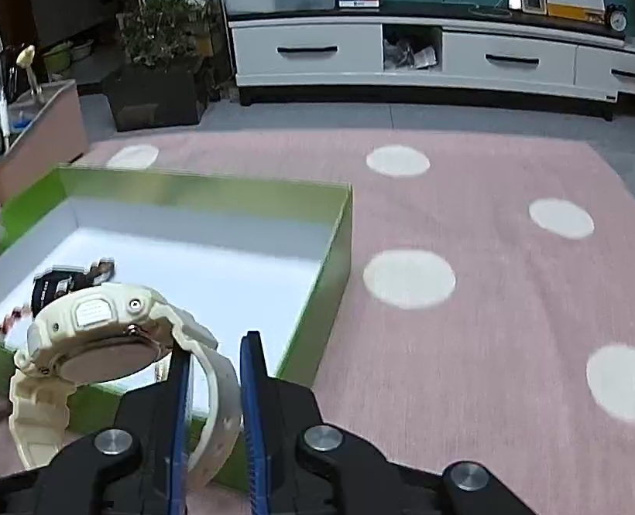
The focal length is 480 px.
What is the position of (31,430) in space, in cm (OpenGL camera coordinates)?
(-8.3, -5.5, -11.9)

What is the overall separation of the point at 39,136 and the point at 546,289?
567 mm

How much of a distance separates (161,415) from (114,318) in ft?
0.107

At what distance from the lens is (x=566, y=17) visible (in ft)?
5.688

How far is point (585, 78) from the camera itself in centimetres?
168.5

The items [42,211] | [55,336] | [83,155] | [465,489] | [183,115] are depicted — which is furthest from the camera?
[183,115]

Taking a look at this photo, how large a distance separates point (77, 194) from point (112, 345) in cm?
34.3

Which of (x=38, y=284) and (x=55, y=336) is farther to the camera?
(x=38, y=284)

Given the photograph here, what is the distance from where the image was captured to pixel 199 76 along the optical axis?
5.747ft

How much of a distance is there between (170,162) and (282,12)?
4.615 feet

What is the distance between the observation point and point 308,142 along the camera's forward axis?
1.879 ft

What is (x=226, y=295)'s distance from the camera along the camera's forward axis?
1.170 ft

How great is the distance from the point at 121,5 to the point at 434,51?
2.889 metres

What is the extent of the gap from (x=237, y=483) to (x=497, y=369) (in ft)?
0.584

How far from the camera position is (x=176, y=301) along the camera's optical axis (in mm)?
349

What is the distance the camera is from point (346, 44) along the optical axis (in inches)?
67.77

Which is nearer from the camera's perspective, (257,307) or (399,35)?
(257,307)

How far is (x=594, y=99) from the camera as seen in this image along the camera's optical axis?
5.690 ft

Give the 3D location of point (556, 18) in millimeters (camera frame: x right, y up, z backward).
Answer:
(1097, 988, -1700)

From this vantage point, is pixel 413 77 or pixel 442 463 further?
pixel 413 77

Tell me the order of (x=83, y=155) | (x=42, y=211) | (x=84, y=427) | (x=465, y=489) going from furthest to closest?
1. (x=83, y=155)
2. (x=42, y=211)
3. (x=84, y=427)
4. (x=465, y=489)

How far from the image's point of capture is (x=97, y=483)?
0.064m

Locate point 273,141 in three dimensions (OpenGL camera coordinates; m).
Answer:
(-0.052, 0.143, -0.576)
